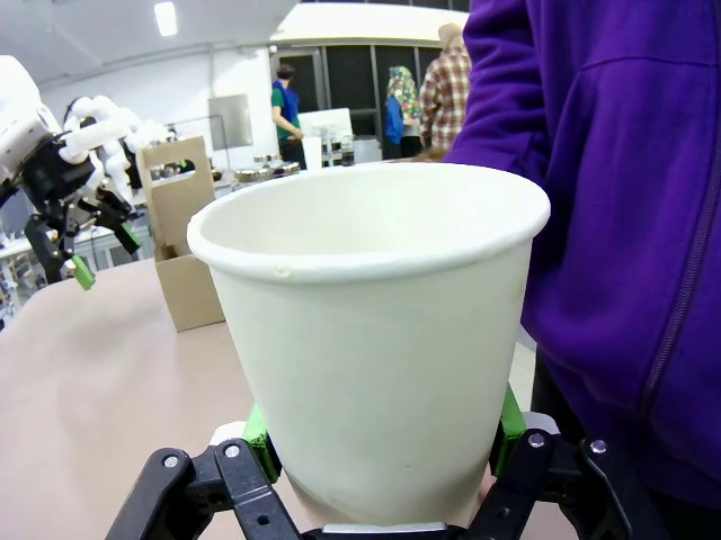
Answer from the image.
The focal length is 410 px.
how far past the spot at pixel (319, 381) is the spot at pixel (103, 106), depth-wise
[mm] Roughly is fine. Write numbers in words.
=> One thousand five hundred sixty-nine millimetres
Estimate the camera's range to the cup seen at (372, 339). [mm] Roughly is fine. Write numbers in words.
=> Sixty-eight millimetres
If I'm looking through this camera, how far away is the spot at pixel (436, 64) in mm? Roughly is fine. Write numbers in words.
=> Two thousand one hundred sixty-two millimetres
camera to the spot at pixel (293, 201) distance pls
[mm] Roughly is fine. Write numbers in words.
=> One hundred twenty-nine millimetres
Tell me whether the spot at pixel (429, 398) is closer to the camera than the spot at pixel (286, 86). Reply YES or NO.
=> YES
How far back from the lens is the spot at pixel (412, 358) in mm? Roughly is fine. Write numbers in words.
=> Seventy millimetres
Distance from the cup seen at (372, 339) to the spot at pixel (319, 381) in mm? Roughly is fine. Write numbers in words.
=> Fifteen millimetres
